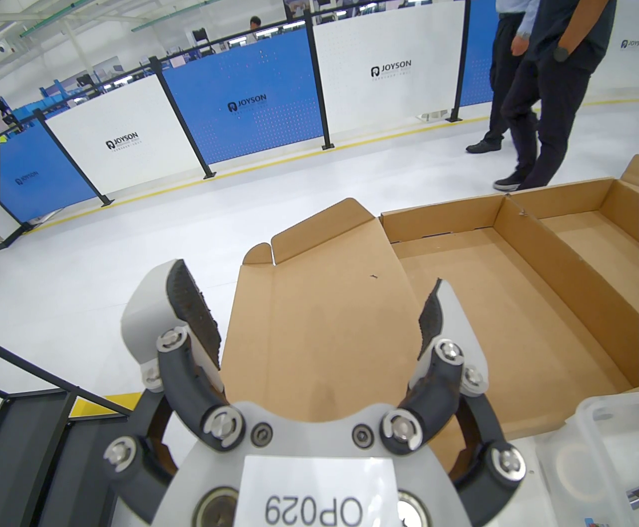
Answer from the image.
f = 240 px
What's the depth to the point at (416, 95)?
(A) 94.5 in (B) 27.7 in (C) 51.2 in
A
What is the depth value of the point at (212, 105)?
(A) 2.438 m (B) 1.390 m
A
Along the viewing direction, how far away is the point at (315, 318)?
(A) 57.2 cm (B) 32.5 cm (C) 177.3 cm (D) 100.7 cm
B
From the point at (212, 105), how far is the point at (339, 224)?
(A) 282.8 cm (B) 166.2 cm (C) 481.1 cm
A
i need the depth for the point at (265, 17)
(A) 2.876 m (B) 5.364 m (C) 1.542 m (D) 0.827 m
A
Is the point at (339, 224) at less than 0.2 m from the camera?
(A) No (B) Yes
A
